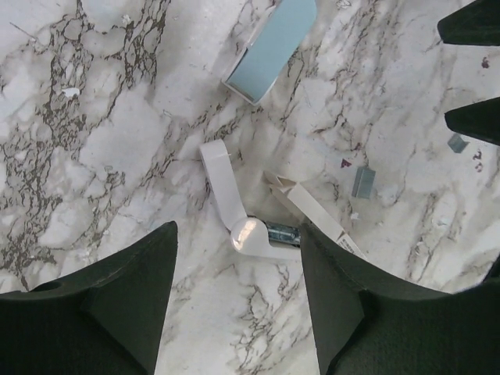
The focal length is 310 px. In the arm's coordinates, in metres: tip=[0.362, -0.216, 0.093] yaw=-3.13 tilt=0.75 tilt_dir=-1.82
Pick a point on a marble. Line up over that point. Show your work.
Marble: pixel (113, 97)
Spot straight below the gripper: (222, 207)
Gap right in the picture ≈ -0.065 m
Gap up in the picture ≈ 0.070 m
Picture right, in the arm's axes = (cos(yaw), sin(yaw)) = (cos(-3.13), sin(-3.13)) = (-1.000, -0.012)
Picture up, in the arm's axes = (-sin(yaw), cos(yaw)) = (0.012, -1.000)
Move = gap right × picture right + gap up × picture up = -0.065 × (-1.000, -0.012) + 0.070 × (0.012, -1.000) = (0.066, -0.069) m
Target = tip + move = (0.362, -0.216) + (0.066, -0.069) = (0.428, -0.285) m
Distance to move = √(0.066² + (-0.069)²) = 0.095 m
Lined up before the move (within 0.02 m)? 0.095 ≥ 0.02, so no
